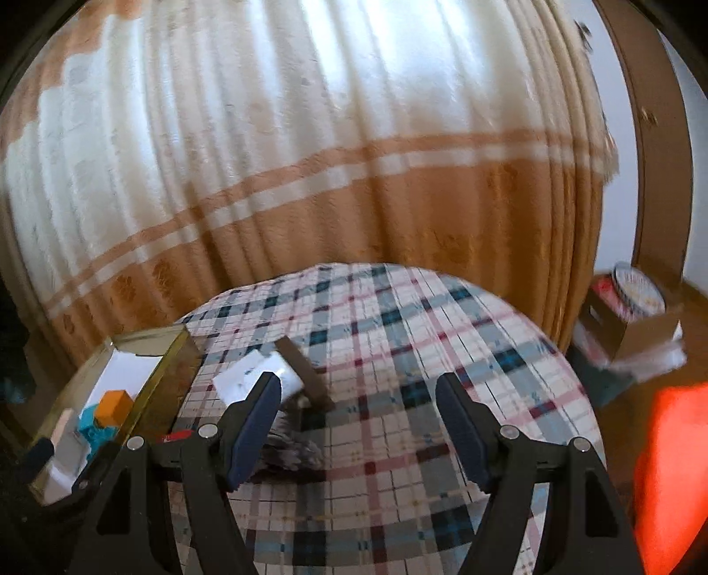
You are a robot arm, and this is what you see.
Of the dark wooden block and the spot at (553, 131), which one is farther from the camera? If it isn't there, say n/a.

the spot at (553, 131)

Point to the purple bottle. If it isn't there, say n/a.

n/a

